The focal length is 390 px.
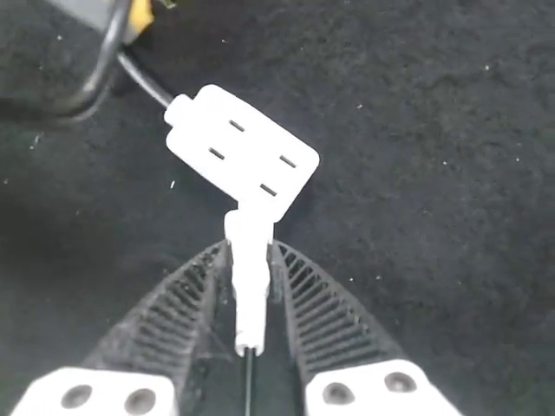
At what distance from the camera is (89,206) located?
0.492 ft

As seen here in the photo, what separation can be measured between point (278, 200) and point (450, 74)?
0.08 meters

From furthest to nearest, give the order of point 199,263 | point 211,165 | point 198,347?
1. point 211,165
2. point 199,263
3. point 198,347

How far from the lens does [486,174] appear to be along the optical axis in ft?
0.49

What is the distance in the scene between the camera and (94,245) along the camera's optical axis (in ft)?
0.49

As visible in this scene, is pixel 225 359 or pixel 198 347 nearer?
pixel 198 347

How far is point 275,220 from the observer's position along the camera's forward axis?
0.447ft

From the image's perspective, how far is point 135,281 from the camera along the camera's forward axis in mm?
150

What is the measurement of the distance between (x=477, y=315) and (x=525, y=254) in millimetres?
29

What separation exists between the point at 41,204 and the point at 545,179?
0.628 ft

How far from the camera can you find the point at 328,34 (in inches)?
5.91

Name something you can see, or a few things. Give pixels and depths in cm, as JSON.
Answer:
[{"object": "white outlet socket", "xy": [243, 156], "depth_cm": 13.7}, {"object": "white plug", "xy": [249, 299], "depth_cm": 11.7}]

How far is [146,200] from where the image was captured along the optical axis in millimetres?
150

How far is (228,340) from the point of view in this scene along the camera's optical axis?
144 millimetres

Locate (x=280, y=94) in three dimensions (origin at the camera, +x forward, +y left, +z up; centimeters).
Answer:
(15.0, -0.3, 4.1)

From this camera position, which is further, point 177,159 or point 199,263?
point 177,159

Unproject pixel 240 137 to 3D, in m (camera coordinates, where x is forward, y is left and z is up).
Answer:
(0.138, 0.011, 0.023)

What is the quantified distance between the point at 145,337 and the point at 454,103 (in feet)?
0.44
